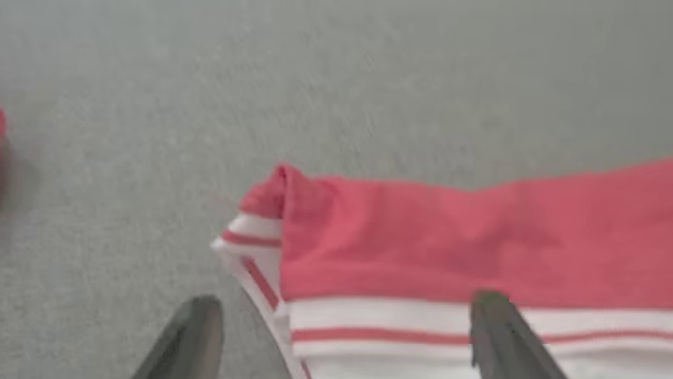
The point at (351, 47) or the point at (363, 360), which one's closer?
point at (363, 360)

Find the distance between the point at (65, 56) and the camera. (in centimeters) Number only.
30.5

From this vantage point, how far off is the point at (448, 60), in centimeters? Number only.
31.6

